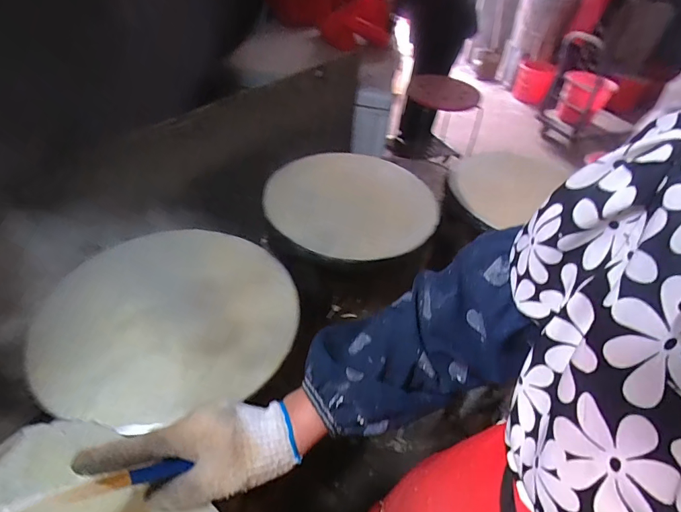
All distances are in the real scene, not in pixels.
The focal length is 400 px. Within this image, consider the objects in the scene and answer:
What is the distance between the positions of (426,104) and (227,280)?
57.74 inches

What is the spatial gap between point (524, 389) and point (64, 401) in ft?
1.791

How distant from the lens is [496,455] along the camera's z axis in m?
0.402

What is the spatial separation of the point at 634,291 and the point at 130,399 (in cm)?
56.9

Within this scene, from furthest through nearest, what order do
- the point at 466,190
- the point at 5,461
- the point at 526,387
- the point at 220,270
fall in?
the point at 466,190 → the point at 220,270 → the point at 5,461 → the point at 526,387

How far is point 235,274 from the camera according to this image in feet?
2.284

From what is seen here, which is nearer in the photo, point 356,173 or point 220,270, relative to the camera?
point 220,270

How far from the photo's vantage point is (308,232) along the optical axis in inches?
32.65

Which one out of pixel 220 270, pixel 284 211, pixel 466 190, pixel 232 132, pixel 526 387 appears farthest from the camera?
pixel 232 132

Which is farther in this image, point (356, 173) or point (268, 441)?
point (356, 173)

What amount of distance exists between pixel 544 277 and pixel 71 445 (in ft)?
1.478

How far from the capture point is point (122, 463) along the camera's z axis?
337 millimetres

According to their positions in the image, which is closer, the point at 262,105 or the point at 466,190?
the point at 466,190

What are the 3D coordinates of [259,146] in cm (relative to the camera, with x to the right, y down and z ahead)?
(-25.5, -34.7, 126.6)

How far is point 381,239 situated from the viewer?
2.795 feet

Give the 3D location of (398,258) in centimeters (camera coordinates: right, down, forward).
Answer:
(11.8, 0.5, 80.9)

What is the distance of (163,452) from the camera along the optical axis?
34.2cm

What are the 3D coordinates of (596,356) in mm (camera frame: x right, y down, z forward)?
(140, 55, 218)

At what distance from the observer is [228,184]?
3.951ft

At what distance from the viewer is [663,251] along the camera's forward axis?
0.196 meters

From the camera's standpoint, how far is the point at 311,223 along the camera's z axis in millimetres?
858

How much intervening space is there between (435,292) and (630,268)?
0.615 ft

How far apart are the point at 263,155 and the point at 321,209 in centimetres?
49.2
